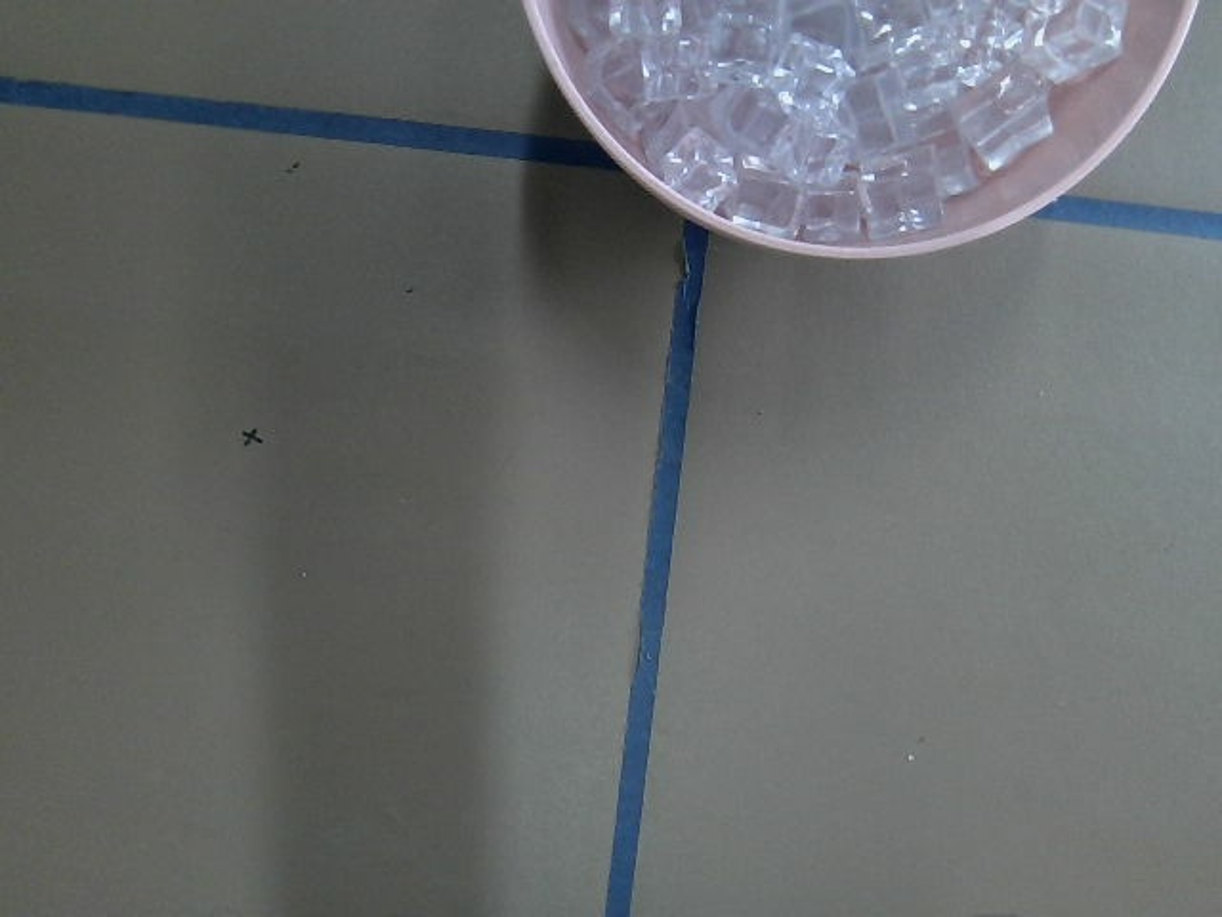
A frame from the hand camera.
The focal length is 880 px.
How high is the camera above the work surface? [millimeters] about 356 mm
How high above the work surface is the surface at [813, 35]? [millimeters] about 59 mm
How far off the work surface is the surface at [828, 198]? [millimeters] about 57 mm
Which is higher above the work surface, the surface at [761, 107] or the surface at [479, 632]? the surface at [761, 107]
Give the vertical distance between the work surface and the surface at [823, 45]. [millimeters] about 59 mm
